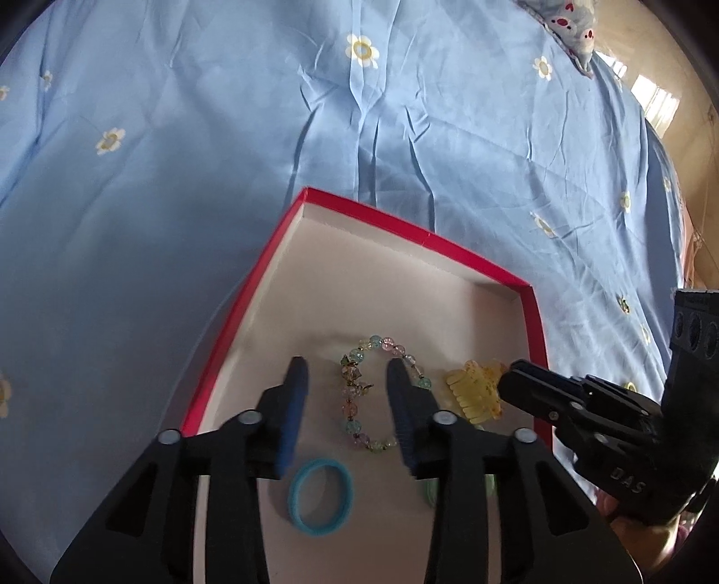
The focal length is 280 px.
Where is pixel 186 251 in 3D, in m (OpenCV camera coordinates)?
(-0.116, -0.032, 0.175)

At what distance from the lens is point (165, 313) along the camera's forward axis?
0.145 metres

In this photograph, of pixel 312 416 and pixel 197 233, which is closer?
pixel 312 416

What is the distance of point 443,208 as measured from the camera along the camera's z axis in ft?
0.812

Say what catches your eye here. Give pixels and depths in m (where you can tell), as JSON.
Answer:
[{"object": "red box", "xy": [359, 210], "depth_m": 0.190}, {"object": "green band", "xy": [431, 492]}, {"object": "blue ring band", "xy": [320, 497]}, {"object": "beaded bracelet", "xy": [354, 395]}, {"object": "patterned pillow", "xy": [571, 22]}, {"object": "blue sheet", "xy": [224, 134], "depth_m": 0.245}]

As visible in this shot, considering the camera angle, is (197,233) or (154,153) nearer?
(197,233)

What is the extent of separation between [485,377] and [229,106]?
351 mm

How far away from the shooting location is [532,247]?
26.3 cm

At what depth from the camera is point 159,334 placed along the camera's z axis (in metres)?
0.137

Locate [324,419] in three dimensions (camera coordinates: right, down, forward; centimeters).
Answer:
(-1.1, 6.4, 13.2)

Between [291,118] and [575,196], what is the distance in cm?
45.8

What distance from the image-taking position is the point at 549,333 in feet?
0.706

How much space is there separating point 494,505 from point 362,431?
4.23 inches

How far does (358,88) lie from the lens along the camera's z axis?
0.249 meters

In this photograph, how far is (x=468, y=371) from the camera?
14.7 centimetres

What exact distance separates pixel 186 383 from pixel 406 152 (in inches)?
12.36

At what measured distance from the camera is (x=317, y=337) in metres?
0.155

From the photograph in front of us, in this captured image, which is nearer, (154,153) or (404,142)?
(154,153)
